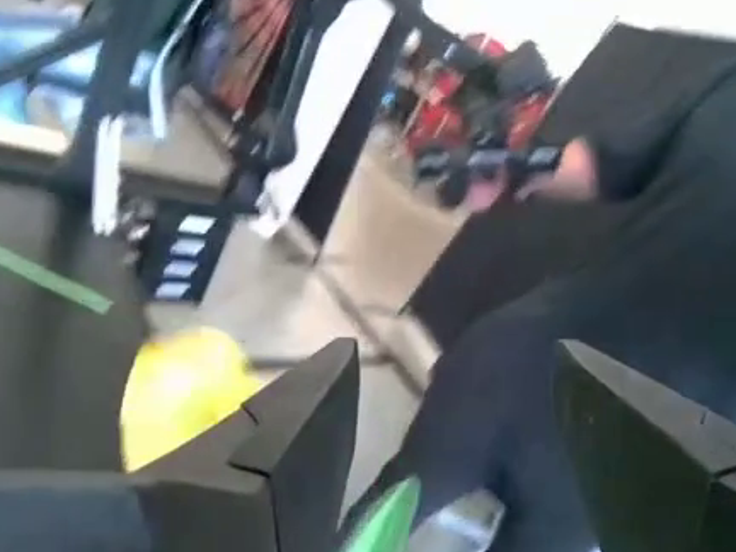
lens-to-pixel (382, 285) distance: 3.15 m
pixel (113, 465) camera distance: 0.45 m
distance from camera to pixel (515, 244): 2.36 m
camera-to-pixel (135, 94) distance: 0.76 m
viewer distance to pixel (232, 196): 0.94 m
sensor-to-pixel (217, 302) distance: 2.28 m
